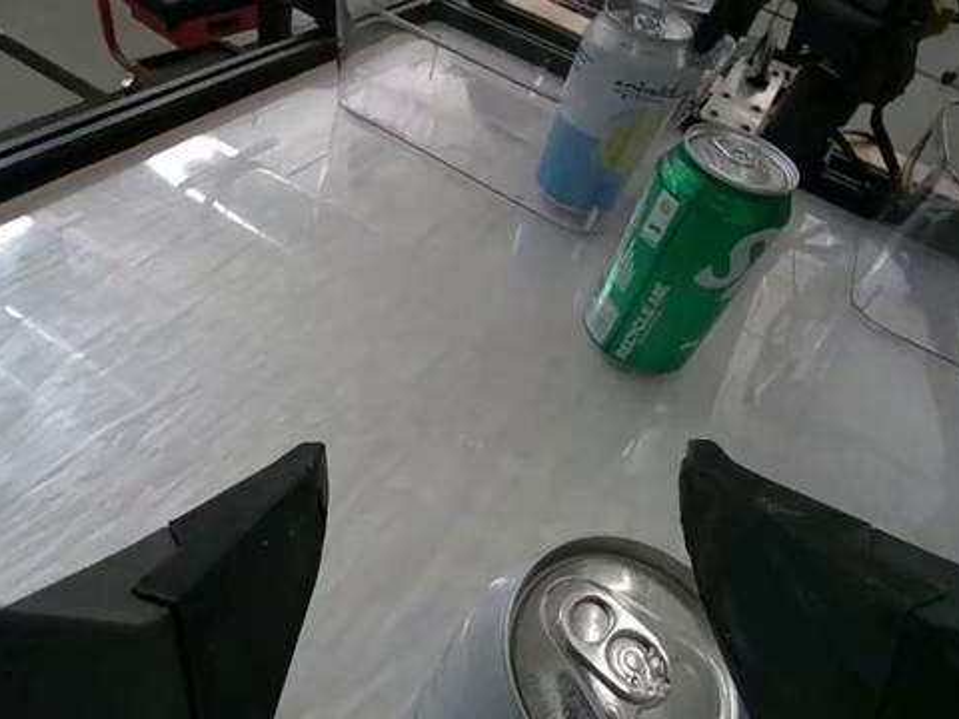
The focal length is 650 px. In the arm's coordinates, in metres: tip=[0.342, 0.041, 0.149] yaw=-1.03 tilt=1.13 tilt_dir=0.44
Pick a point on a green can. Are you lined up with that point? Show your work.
Green can: at (712, 212)
Where the gripper would land if it went straight down: below the image
Error right in the image ≈ 0.116 m
Error up in the image ≈ 0.182 m
Image right, in the arm's axes = (cos(yaw), sin(yaw)) = (cos(-1.03), sin(-1.03)) = (0.515, -0.857)
Image up, in the arm's axes = (-sin(yaw), cos(yaw)) = (0.857, 0.515)
Move = error right * image right + error up * image up = 0.116 * (0.515, -0.857) + 0.182 * (0.857, 0.515) = (0.216, -0.006) m
New position = tip + move = (0.342, 0.041) + (0.216, -0.006) = (0.558, 0.035) m
Distance to move = sqrt(0.216^2 + (-0.006)^2) = 0.216 m
Lined up (within 0.02 m)? 0.216 >= 0.02, so no
